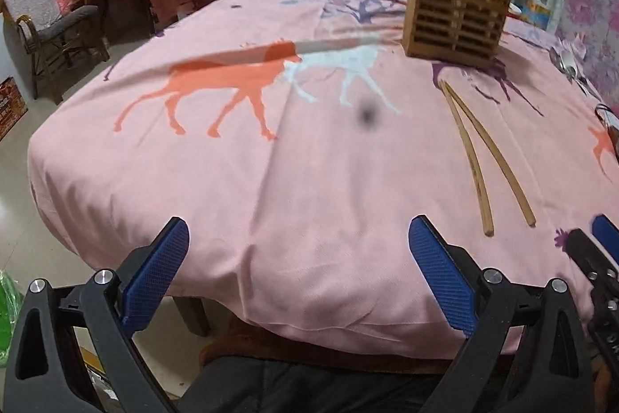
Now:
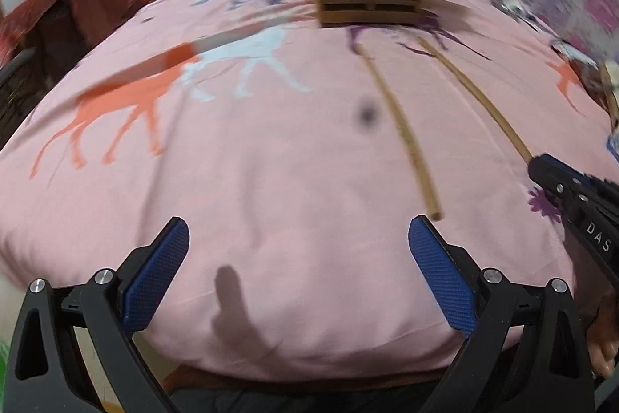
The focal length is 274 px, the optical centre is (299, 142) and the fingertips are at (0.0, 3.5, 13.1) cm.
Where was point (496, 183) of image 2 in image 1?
[534, 219]
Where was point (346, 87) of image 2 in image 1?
[430, 116]
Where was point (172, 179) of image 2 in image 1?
[286, 165]
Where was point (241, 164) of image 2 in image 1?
[348, 164]
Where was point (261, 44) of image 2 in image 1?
[356, 59]
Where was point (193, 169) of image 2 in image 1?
[305, 160]
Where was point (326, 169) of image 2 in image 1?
[416, 181]
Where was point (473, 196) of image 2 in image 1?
[516, 226]
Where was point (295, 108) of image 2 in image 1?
[390, 126]
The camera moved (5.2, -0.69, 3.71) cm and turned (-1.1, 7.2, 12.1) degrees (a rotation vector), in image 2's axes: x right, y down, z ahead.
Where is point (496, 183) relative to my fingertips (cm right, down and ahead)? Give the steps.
In image 1: (534, 219)
Lens distortion: too large to triangulate
Depth ≈ 14.9 cm
Right of the camera ≈ 13.3 cm
Down from the camera ≈ 2.8 cm
Offset = (right, down, depth) - fingertips = (13.3, 2.8, 14.9) - (0.0, 3.5, 13.1) = (13.3, -0.7, 1.8) cm
Between the fingers? no
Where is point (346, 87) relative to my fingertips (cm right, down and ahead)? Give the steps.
In image 1: (430, 116)
Lens distortion: too large to triangulate
Depth ≈ 23.2 cm
Right of the camera = (x - centre x) · depth / focal length = (346 - 299) · 23.2 / 274 = 4.0 cm
Down from the camera = (y - centre y) · depth / focal length = (87 - 142) · 23.2 / 274 = -4.7 cm
Offset = (right, down, depth) - fingertips = (4.0, -4.7, 23.2) - (0.0, 3.5, 13.1) = (4.0, -8.2, 10.1) cm
Between the fingers? no
